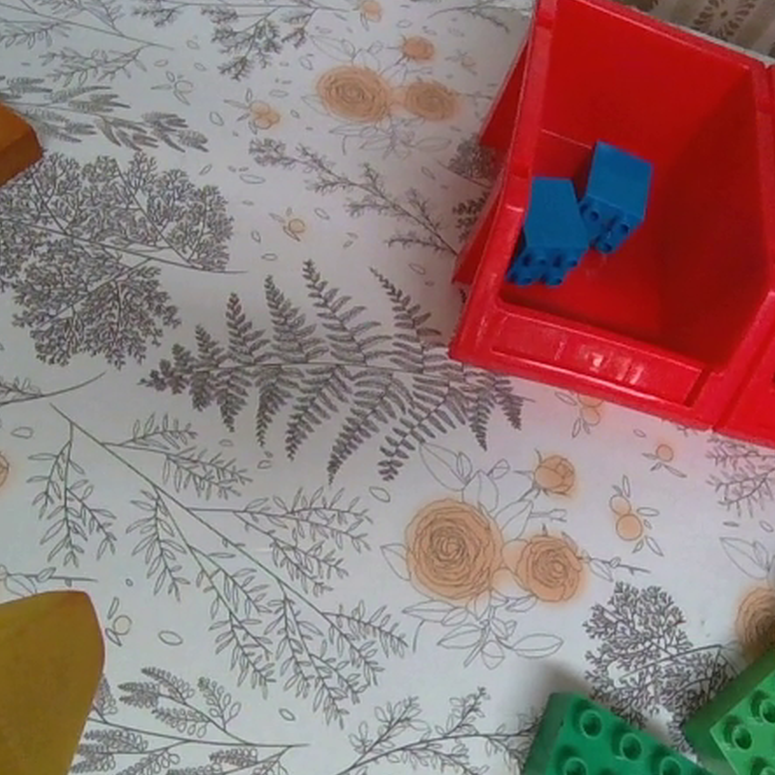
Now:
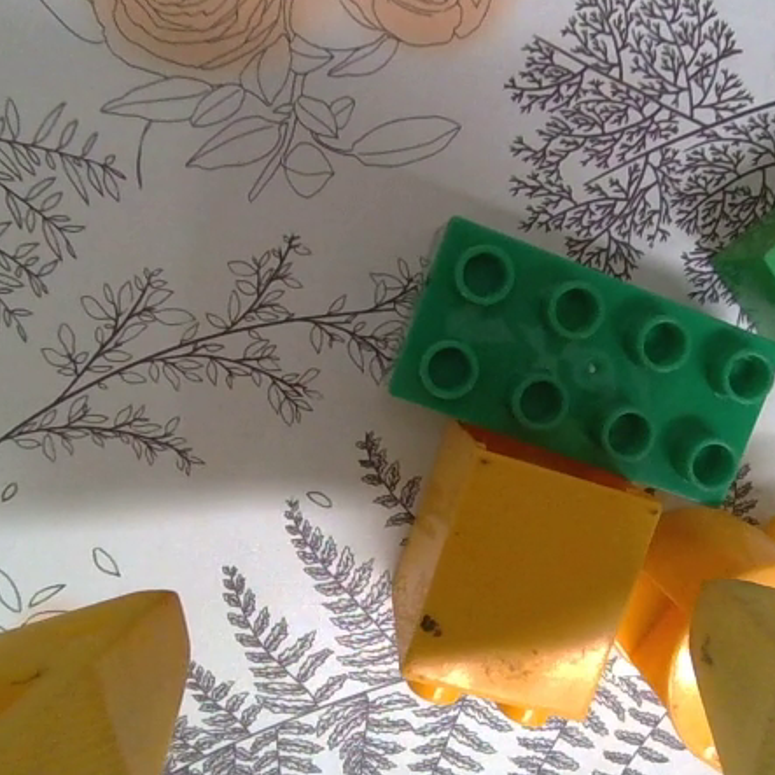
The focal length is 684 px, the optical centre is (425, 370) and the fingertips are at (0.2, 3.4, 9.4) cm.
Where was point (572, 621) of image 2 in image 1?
out of view
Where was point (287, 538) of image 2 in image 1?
out of view
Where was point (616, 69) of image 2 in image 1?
[631, 623]
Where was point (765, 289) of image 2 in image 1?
[710, 748]
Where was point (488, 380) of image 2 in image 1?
out of view
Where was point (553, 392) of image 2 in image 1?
out of view
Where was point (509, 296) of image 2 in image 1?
[602, 737]
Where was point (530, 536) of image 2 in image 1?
out of view
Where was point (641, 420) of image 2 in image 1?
out of view
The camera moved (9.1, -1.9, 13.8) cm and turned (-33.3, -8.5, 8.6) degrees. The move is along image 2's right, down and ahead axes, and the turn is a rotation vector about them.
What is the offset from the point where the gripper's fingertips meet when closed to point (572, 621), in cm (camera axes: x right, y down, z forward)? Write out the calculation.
Same point in image 1: out of view, so can't triangulate
Estimated depth ≈ 10.7 cm
Right of the camera = (x - centre x) × depth / focal length = (572 - 425) × 10.7 / 684 = 2.3 cm
Down from the camera = (y - centre y) × depth / focal length = (621 - 370) × 10.7 / 684 = 3.9 cm
From the fingertips = (right, down, depth) - fingertips = (2.3, 3.9, 10.7) - (0.2, 3.4, 9.4) = (2.1, 0.5, 1.3) cm
Between the fingers? maybe
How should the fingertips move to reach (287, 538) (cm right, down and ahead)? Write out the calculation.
Same point in image 1: out of view, so can't triangulate
Estimated depth ≈ 13.4 cm
Right of the camera = (x - centre x) × depth / focal length = (287 - 425) × 13.4 / 684 = -2.7 cm
Down from the camera = (y - centre y) × depth / focal length = (538 - 370) × 13.4 / 684 = 3.3 cm
From the fingertips = (right, down, depth) - fingertips = (-2.7, 3.3, 13.4) - (0.2, 3.4, 9.4) = (-2.9, -0.1, 4.0) cm
Between the fingers? no
